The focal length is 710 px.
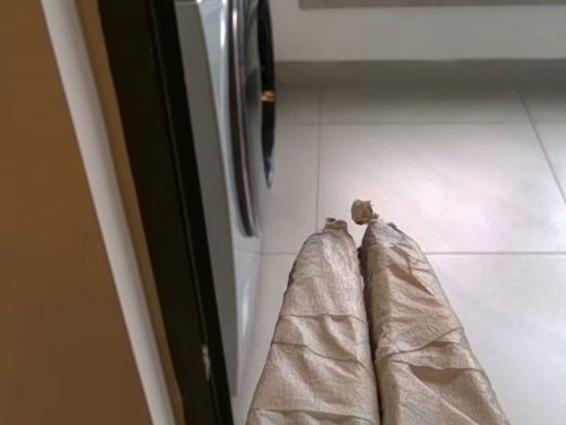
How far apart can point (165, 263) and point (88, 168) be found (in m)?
0.18

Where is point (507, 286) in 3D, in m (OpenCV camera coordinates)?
(0.505, 0.167, 1.575)

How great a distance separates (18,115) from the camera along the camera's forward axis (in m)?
0.48

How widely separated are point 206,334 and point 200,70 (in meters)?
0.34

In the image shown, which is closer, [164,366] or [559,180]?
[164,366]

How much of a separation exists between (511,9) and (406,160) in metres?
0.70

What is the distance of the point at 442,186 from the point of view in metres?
1.92

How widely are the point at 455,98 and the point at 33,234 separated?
195.7 cm

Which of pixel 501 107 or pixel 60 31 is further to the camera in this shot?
pixel 501 107

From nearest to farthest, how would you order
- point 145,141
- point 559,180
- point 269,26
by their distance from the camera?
point 145,141 → point 269,26 → point 559,180

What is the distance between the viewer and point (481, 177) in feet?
6.37

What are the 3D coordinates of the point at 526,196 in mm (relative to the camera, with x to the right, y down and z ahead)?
(641, -38, 1870)

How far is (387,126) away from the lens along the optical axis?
2183 mm

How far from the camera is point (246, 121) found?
1151 mm

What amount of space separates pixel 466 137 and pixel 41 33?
1810 mm

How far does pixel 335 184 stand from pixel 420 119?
0.44 m

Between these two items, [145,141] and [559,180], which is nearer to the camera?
[145,141]

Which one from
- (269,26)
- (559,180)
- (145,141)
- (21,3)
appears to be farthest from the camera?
(559,180)

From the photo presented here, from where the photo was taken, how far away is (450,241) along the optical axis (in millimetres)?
1716

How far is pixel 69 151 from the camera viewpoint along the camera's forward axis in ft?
1.62

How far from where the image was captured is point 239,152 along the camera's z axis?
1.09 meters

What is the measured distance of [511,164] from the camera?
2005 mm

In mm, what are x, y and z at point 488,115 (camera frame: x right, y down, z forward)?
(637, -293, 2221)
